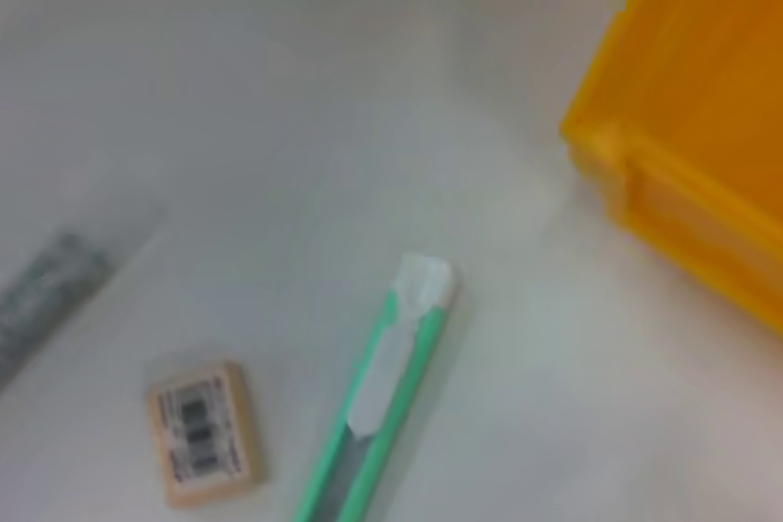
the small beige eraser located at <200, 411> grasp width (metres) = 0.02
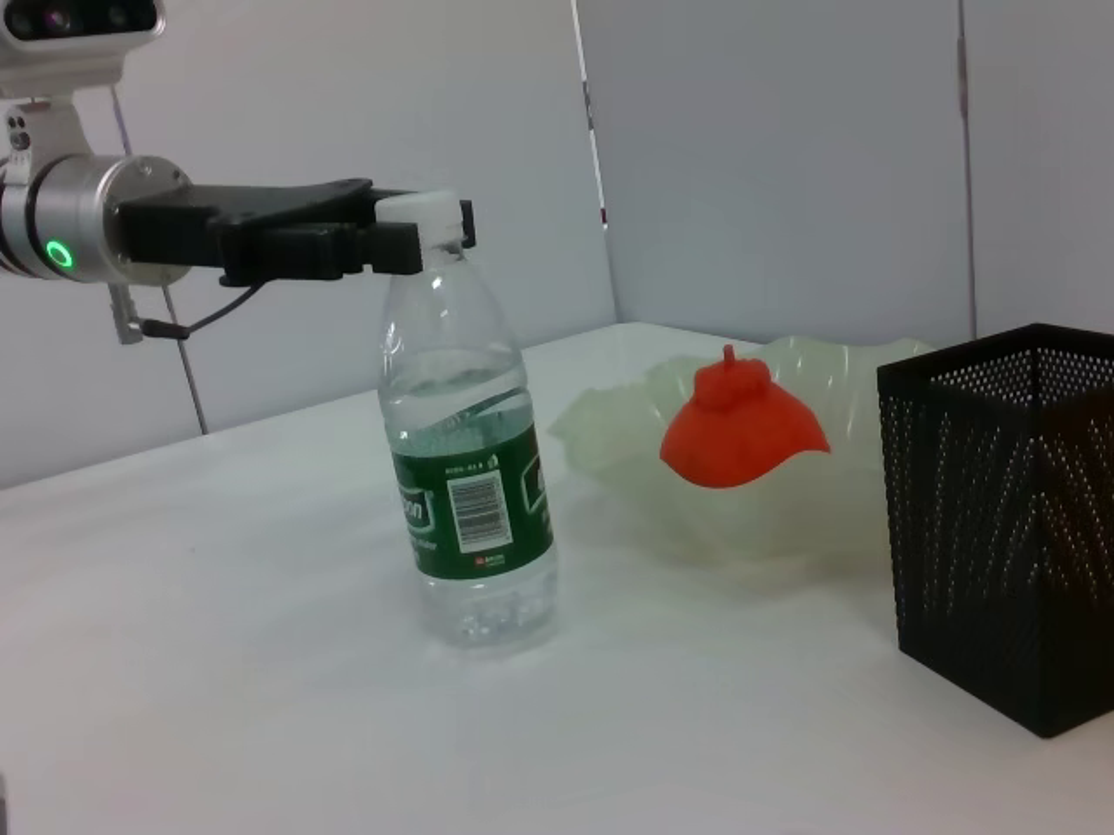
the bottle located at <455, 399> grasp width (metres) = 0.06
